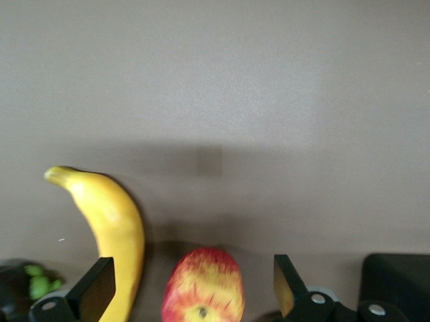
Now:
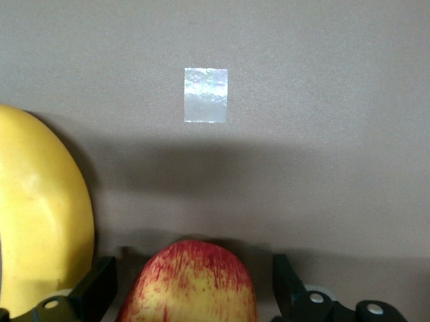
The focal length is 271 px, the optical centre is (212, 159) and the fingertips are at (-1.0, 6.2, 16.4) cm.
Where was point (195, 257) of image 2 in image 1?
[207, 257]
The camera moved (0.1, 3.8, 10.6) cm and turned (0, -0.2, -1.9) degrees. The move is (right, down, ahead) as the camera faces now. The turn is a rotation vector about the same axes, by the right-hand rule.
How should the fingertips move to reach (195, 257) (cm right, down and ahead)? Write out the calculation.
In image 1: (207, 257)
Lens distortion: small, but the shift is too small to rely on once the turn is undone
Estimated depth ≈ 13.0 cm
Right of the camera = (x − centre x) × depth / focal length = (195 − 212) × 13.0 / 271 = -0.8 cm
Down from the camera = (y − centre y) × depth / focal length = (257 − 159) × 13.0 / 271 = 4.7 cm
From the fingertips = (right, down, depth) − fingertips = (-0.8, 4.7, 13.0) − (-1.0, 6.2, 16.4) = (0.2, -1.5, -3.4) cm
Between the fingers? maybe
